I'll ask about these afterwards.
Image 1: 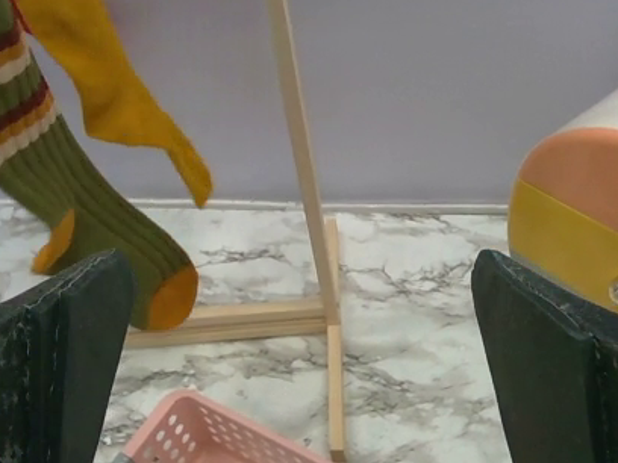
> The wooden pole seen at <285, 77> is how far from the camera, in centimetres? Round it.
39
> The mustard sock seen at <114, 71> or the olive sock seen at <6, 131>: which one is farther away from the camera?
mustard sock
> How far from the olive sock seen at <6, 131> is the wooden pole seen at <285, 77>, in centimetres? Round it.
17
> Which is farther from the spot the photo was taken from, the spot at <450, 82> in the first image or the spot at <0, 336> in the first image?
spot at <450, 82> in the first image
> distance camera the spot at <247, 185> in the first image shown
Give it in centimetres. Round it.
75
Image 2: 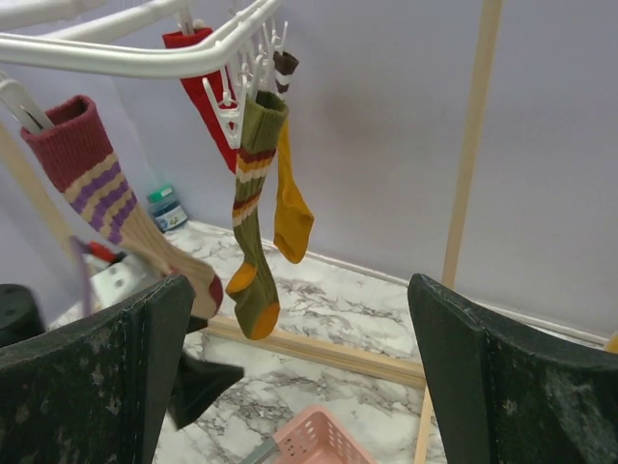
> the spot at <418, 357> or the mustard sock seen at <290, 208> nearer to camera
mustard sock seen at <290, 208>
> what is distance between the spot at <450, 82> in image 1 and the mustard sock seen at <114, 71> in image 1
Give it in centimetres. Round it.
32
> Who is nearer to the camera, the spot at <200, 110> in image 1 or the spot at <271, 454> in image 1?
spot at <271, 454> in image 1
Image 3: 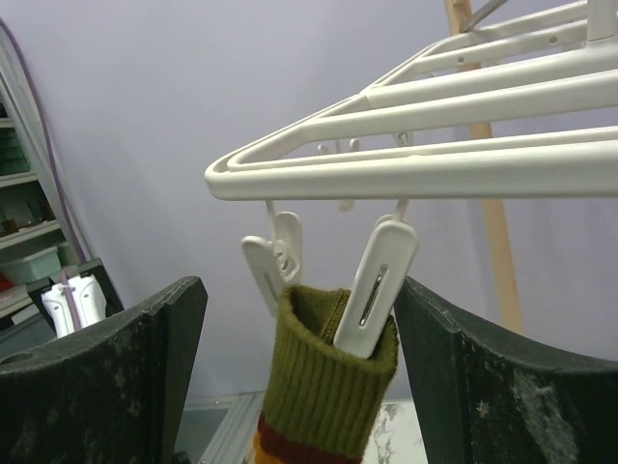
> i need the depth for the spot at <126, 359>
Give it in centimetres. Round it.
9
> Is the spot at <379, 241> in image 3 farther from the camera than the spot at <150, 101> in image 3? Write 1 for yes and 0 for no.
0
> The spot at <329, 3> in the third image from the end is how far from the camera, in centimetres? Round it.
55
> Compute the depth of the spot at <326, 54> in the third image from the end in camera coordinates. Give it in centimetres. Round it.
59
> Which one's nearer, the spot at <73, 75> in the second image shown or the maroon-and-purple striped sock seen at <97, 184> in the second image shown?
maroon-and-purple striped sock seen at <97, 184> in the second image shown
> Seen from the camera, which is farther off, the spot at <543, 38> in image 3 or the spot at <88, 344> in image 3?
spot at <543, 38> in image 3
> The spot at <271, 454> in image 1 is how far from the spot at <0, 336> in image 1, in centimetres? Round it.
41
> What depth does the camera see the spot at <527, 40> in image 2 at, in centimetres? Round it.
39
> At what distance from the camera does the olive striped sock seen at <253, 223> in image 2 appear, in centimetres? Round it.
39
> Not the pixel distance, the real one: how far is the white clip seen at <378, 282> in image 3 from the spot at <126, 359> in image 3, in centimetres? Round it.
7
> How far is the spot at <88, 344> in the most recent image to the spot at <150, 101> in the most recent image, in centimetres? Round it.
69
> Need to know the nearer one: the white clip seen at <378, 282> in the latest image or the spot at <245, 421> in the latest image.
white clip seen at <378, 282> in the latest image
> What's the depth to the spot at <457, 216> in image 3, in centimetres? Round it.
61
